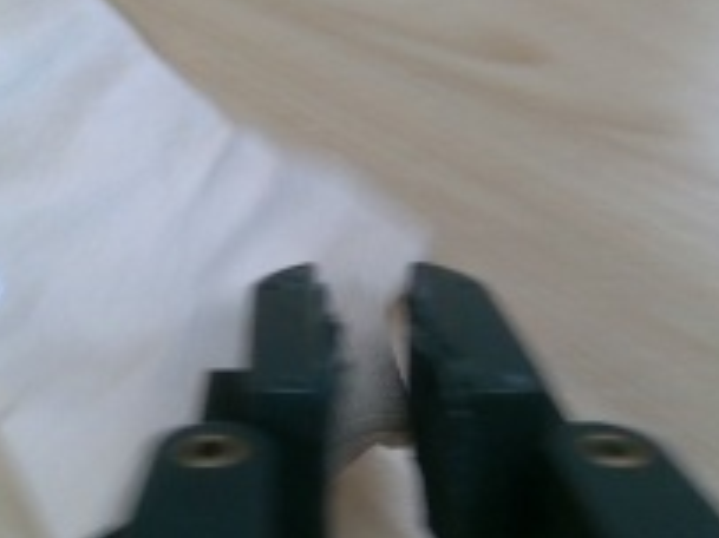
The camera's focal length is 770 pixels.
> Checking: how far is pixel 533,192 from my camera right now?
About 17.0 cm from the camera.
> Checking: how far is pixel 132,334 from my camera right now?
About 13.9 cm from the camera.
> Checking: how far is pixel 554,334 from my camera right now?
About 15.5 cm from the camera.
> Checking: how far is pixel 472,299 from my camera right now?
About 9.4 cm from the camera.
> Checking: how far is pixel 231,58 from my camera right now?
About 18.5 cm from the camera.
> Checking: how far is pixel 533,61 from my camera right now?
About 18.8 cm from the camera.
